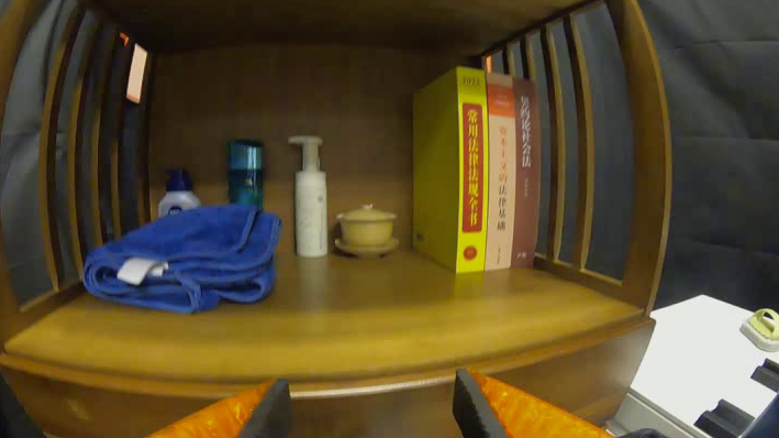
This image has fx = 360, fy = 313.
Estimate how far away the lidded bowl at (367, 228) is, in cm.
53.7
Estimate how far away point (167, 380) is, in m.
0.195
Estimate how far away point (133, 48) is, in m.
0.378
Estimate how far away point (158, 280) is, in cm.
28.8
